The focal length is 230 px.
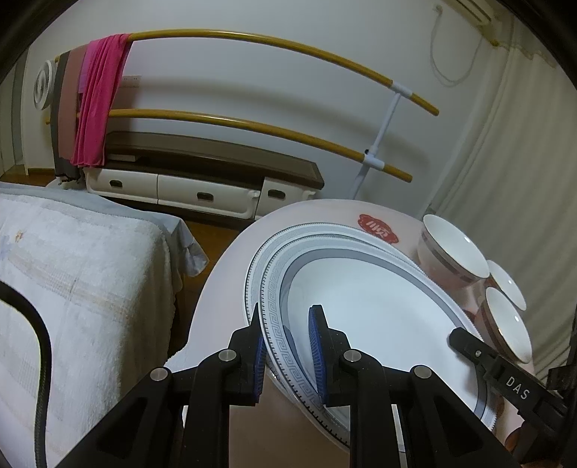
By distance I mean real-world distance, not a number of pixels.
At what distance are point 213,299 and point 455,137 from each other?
1.885m

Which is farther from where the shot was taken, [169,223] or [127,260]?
[169,223]

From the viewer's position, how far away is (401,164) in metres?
1.441

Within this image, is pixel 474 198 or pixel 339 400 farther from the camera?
pixel 474 198

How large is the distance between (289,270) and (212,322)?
0.078 meters

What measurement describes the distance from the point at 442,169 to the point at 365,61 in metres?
0.952

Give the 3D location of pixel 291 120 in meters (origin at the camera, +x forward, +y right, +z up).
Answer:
(1.261, 0.020, 0.651)

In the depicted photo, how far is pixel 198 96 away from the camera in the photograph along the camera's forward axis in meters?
1.144

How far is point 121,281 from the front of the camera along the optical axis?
0.398 metres

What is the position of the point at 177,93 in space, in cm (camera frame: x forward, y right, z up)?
(111.8, -63.6, 83.6)

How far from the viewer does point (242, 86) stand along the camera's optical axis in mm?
1136

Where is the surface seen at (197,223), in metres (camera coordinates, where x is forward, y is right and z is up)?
(1.340, -0.531, 0.064)

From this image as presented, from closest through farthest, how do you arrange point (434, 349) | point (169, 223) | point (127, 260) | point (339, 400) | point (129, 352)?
point (339, 400), point (434, 349), point (129, 352), point (127, 260), point (169, 223)

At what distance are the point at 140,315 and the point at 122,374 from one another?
146 millimetres

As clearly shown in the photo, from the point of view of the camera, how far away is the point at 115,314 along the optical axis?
34.5 cm

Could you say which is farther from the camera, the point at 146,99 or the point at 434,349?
the point at 146,99

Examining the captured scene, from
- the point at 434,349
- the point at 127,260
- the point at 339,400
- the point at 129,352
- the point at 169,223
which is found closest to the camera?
the point at 339,400

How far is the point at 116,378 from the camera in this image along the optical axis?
0.867 feet

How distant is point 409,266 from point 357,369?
142mm

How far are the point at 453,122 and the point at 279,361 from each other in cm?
188.1

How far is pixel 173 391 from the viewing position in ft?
0.192

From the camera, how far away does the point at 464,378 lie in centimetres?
11.1

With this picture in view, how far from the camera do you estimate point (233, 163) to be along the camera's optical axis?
117.8 centimetres
